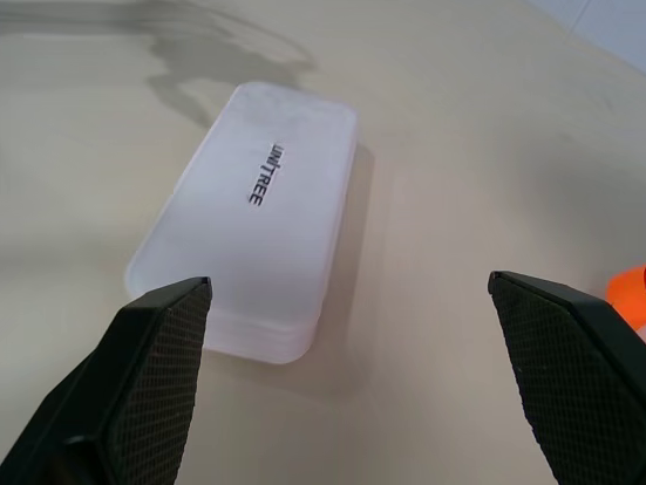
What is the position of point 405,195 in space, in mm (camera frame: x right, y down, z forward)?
(46, -26, 259)

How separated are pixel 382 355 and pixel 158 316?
0.128 metres

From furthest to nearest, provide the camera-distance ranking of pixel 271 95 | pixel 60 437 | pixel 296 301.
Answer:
pixel 271 95
pixel 296 301
pixel 60 437

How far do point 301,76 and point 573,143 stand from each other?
0.210 meters

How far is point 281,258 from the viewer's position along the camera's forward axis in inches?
6.82

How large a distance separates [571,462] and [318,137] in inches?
7.19

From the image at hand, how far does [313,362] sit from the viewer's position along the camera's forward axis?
178 millimetres

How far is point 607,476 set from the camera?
6.3 cm

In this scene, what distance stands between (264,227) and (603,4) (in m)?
0.483

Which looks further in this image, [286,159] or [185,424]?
[286,159]

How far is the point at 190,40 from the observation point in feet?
1.054

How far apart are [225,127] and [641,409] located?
0.198 m

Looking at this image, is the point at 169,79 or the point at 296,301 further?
the point at 169,79

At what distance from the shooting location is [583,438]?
0.068 metres

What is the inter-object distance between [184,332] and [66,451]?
1.21 inches

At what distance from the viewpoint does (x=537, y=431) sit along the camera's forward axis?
3.21 inches

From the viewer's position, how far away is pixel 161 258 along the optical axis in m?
0.163

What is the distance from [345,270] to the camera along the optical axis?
8.37 inches

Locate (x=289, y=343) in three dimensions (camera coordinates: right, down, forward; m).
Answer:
(-0.012, 0.035, 0.160)

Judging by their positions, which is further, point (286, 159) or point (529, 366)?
point (286, 159)

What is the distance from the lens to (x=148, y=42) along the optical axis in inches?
12.16

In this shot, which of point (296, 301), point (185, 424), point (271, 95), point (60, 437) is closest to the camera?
point (60, 437)

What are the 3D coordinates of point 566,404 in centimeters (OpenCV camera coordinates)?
(3.9, 2.6, 7.3)
